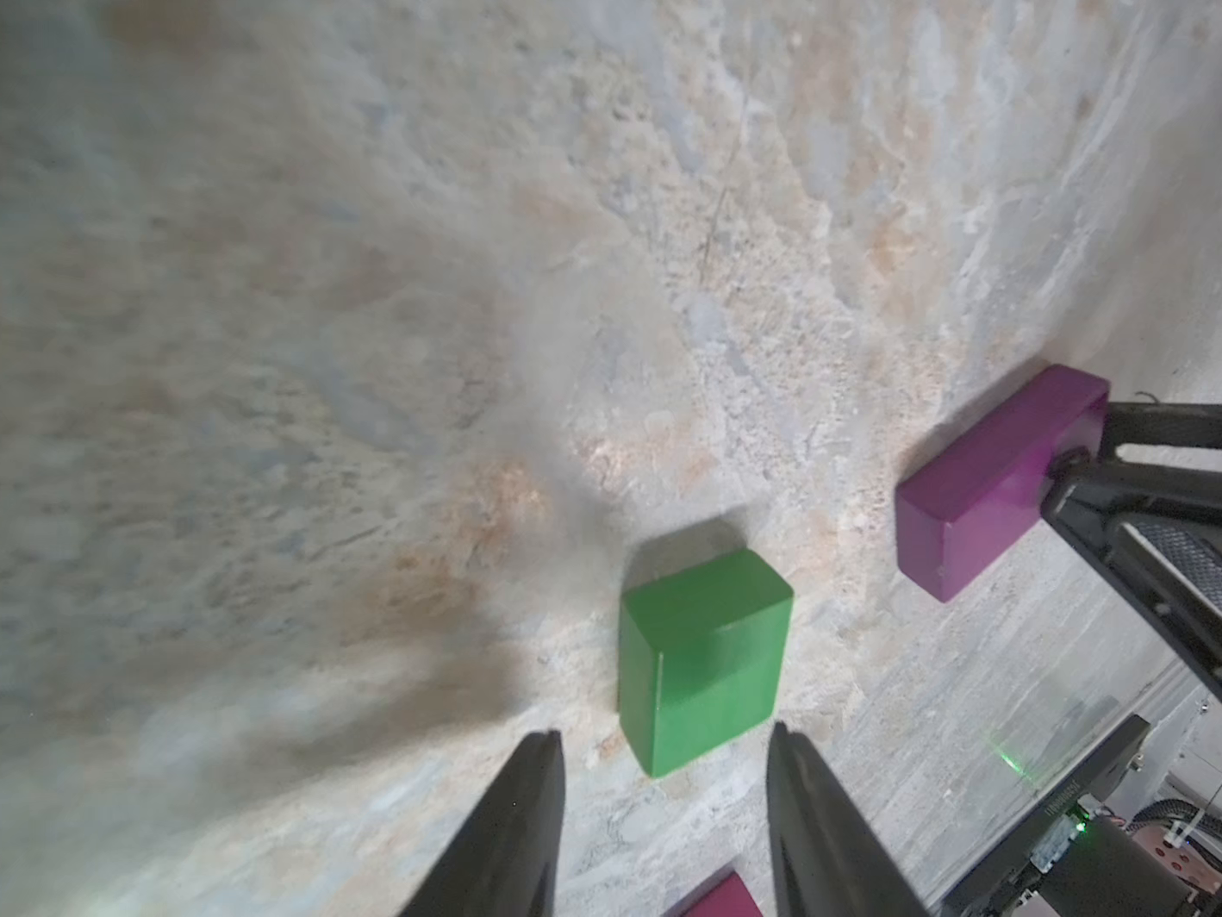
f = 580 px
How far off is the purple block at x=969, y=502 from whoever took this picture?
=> about 12.6 cm
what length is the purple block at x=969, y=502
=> about 6.7 cm
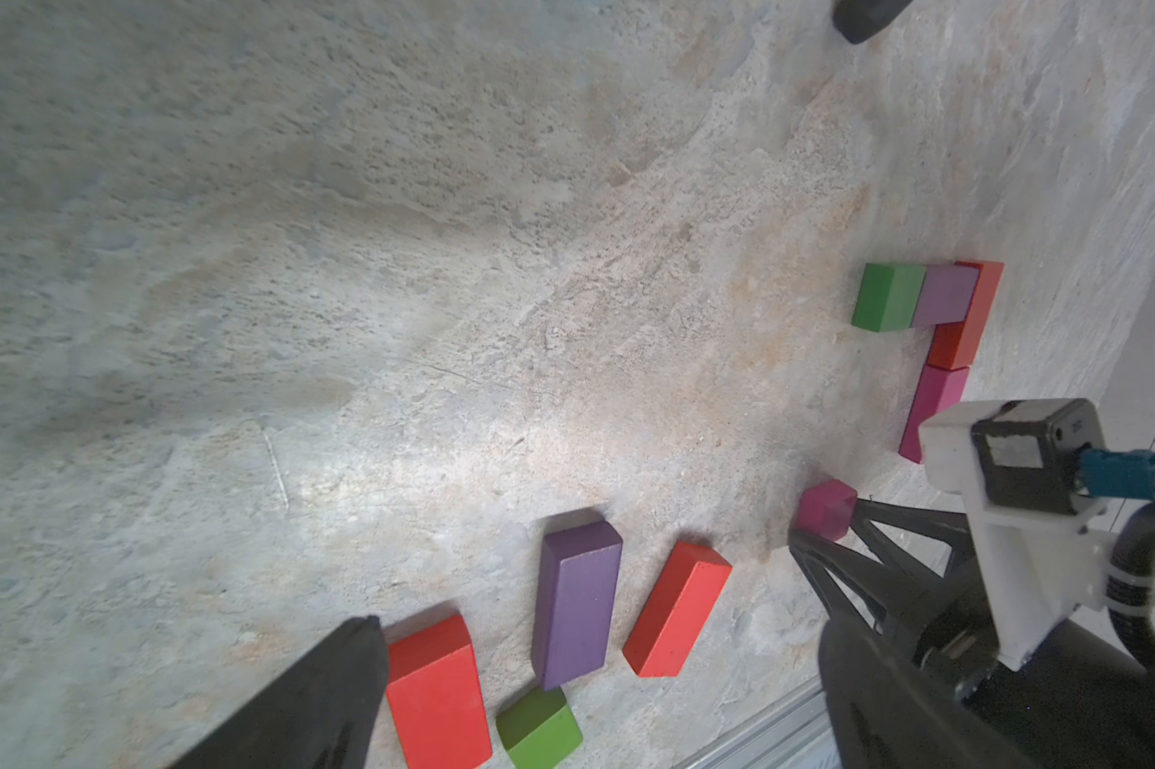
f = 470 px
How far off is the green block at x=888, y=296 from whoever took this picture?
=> about 22.5 cm
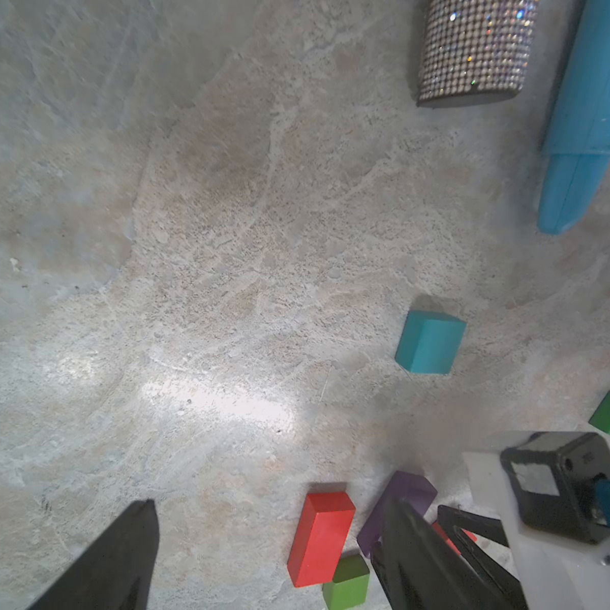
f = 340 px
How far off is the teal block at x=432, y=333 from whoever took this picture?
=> about 18.3 cm
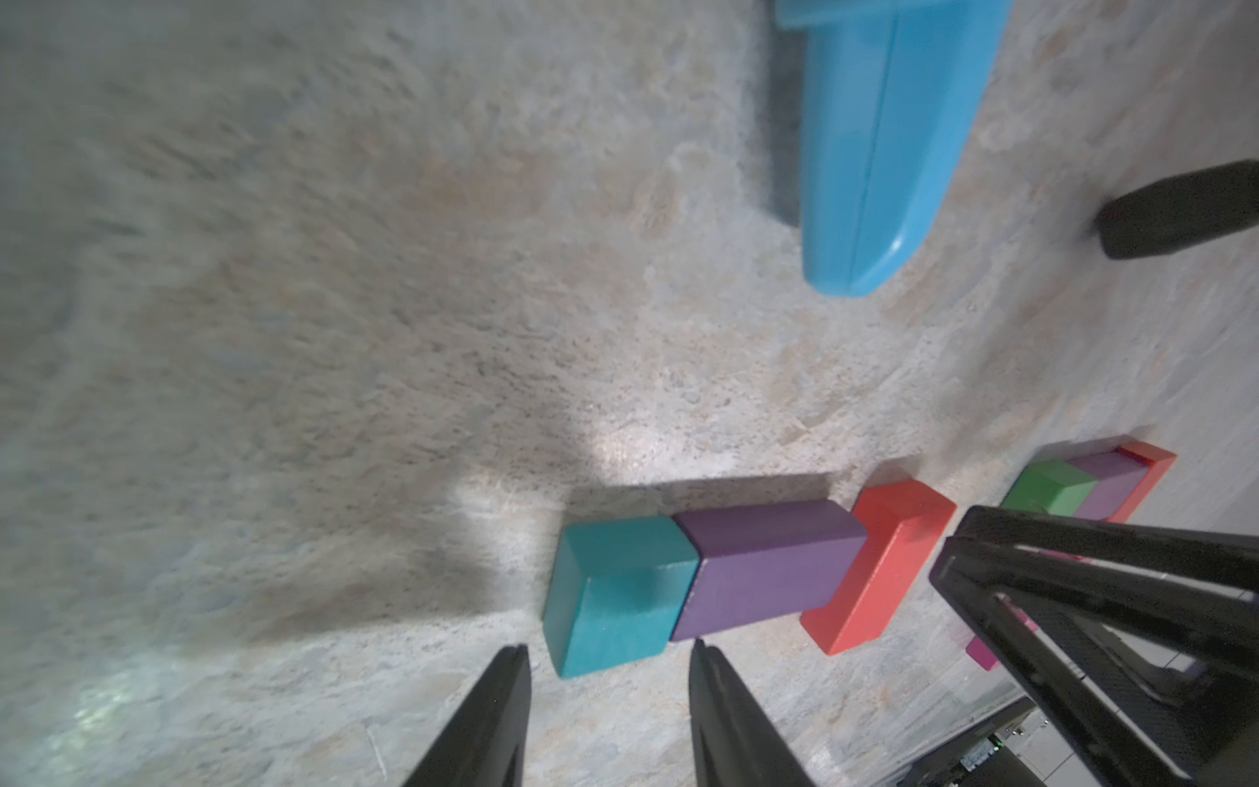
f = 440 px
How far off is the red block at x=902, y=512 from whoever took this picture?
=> about 13.2 cm
